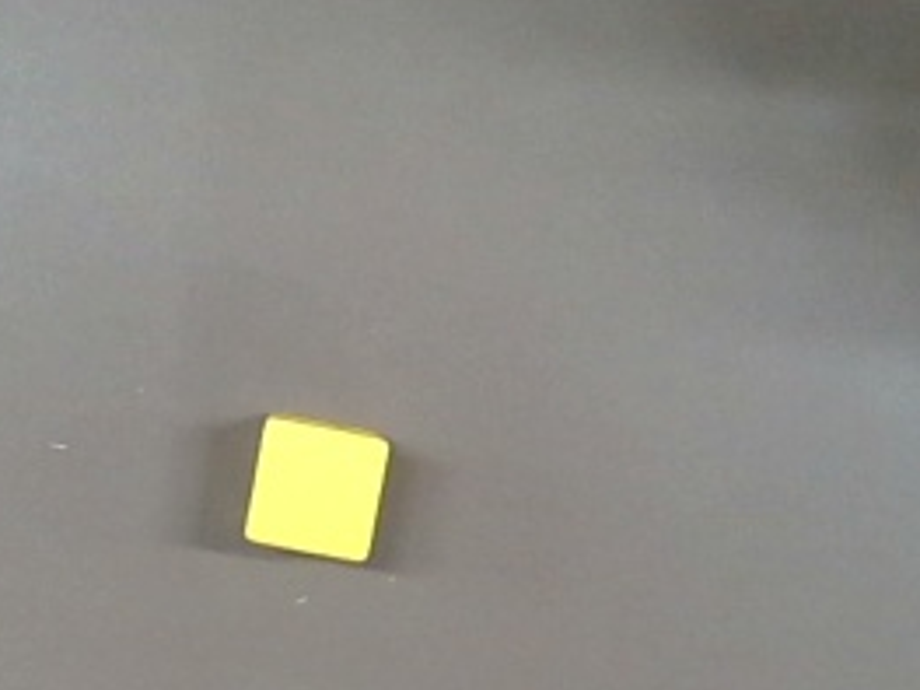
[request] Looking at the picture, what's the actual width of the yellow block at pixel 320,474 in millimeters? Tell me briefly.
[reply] About 49 mm.
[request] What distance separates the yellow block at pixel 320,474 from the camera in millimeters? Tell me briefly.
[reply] About 530 mm.
